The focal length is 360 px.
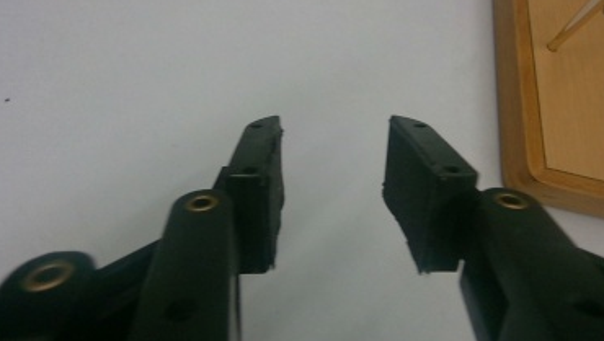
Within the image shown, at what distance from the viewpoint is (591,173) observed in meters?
0.164

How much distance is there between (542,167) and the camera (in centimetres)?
16.4

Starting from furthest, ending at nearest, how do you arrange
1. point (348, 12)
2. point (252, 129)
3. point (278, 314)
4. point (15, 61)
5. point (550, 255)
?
point (348, 12) > point (15, 61) > point (278, 314) > point (252, 129) > point (550, 255)

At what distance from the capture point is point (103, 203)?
0.504 ft

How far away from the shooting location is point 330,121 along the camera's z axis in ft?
0.605

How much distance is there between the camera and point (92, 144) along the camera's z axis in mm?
164

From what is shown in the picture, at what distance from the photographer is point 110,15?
0.647ft

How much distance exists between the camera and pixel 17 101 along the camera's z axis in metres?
0.169

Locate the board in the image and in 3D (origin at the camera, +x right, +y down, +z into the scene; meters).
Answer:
(586,103), at (0.152, -0.036, 0.182)

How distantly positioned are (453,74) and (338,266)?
0.136m

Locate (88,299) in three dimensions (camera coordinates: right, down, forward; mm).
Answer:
(-35, 21, 59)

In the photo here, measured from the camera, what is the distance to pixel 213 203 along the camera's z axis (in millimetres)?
77

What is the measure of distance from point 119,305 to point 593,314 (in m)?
0.076

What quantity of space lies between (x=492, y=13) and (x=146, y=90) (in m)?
0.228

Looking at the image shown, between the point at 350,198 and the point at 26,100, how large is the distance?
0.526 ft

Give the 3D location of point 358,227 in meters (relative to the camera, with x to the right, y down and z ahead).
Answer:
(0.026, 0.026, 0.162)

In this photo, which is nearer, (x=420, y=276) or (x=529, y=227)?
(x=529, y=227)
